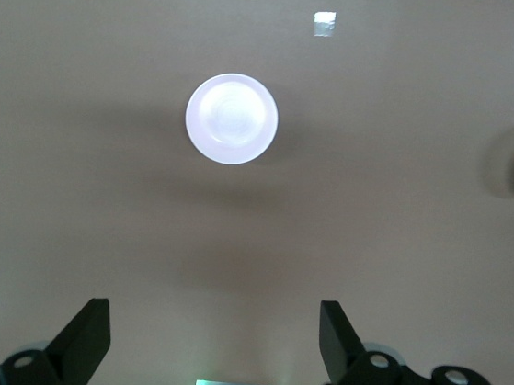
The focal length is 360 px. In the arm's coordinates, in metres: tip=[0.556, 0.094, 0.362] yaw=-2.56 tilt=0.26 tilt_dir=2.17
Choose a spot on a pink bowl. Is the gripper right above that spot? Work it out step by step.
Pink bowl: pixel (232, 118)
Going straight down, the gripper lands at: (230, 126)
Error right in the picture ≈ 0.003 m
Error up in the picture ≈ 0.011 m
Picture right, in the arm's axes = (cos(yaw), sin(yaw)) = (cos(-2.56), sin(-2.56)) = (-0.836, -0.549)
Picture up, in the arm's axes = (-sin(yaw), cos(yaw)) = (0.549, -0.836)
Move = error right * picture right + error up * picture up = 0.003 * (-0.836, -0.549) + 0.011 * (0.549, -0.836) = (0.004, -0.011) m
New position = tip + move = (0.556, 0.094) + (0.004, -0.011) = (0.560, 0.083) m
Distance to move = sqrt(0.004^2 + (-0.011)^2) = 0.012 m
Lined up (within 0.02 m)? 0.012 < 0.02, so yes
